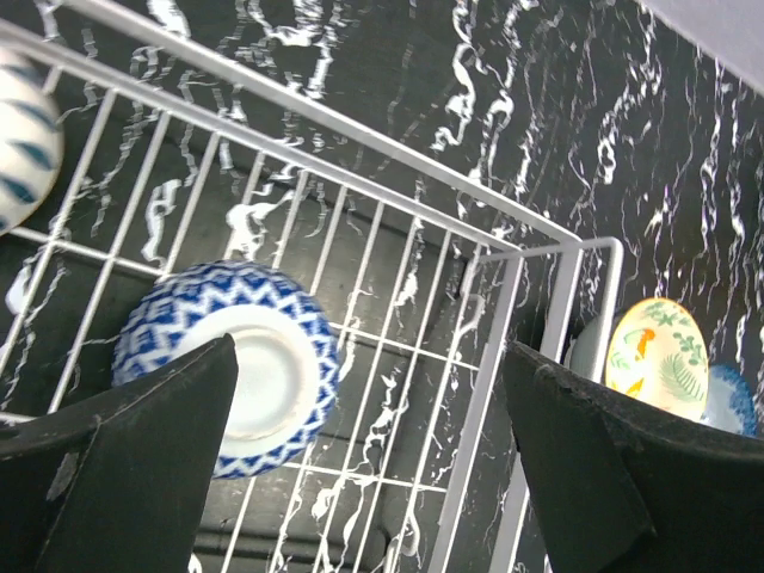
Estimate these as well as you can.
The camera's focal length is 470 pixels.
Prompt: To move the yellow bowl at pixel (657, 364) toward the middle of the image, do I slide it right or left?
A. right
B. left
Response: B

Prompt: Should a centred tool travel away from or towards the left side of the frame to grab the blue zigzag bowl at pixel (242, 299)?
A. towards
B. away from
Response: A

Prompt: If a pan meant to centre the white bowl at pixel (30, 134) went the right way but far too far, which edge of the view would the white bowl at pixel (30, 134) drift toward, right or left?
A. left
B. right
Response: B

